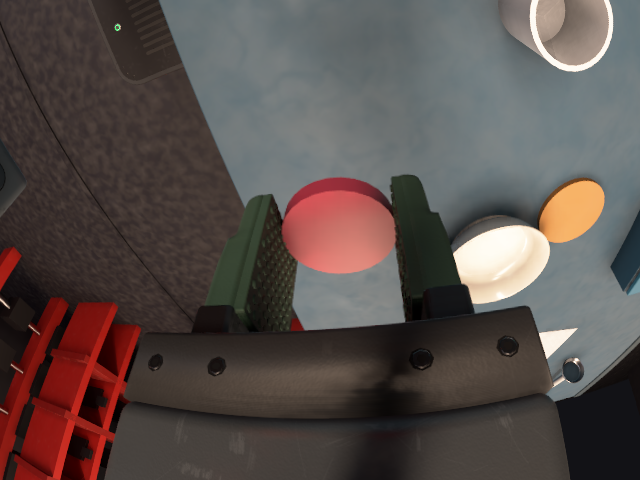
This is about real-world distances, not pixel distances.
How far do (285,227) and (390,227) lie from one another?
0.128 feet

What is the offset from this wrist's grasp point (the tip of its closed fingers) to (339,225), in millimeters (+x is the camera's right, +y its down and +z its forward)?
(0, 2, -10)

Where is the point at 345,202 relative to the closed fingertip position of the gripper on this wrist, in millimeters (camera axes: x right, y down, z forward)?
(1, -6, -17)

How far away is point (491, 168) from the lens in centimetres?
26.9

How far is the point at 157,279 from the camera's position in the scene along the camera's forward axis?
175.9 cm

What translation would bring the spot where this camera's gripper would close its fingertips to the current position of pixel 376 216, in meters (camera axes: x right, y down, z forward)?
(0.013, -0.001, -0.014)

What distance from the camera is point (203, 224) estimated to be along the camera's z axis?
4.675 feet

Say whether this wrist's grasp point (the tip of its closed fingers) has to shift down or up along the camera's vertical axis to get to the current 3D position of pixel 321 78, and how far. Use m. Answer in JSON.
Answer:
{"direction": "up", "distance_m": 0.113}

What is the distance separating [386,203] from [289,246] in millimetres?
42

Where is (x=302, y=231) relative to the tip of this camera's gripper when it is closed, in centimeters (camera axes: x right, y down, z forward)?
(-1.4, 0.4, -0.6)

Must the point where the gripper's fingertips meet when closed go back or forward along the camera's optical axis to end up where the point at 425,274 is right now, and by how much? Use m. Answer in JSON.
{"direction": "back", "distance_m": 0.051}

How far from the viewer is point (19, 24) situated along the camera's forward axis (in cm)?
69.9

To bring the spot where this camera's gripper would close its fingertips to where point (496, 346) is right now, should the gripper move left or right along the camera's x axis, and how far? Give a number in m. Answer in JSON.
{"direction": "right", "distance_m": 0.027}

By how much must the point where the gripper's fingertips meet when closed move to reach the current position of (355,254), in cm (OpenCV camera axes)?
(0.7, 1.3, 0.1)

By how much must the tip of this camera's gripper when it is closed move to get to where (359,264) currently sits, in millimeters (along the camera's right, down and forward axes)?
(9, 17, 5)

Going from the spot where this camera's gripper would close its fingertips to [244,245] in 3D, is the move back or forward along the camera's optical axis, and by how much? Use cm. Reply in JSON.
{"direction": "back", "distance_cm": 2.8}

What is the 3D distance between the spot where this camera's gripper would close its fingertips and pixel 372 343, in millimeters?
73

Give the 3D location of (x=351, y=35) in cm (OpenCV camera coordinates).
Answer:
(2.2, -14.3, 20.1)

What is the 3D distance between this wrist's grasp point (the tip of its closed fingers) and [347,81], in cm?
14.7

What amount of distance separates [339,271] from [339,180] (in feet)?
0.141
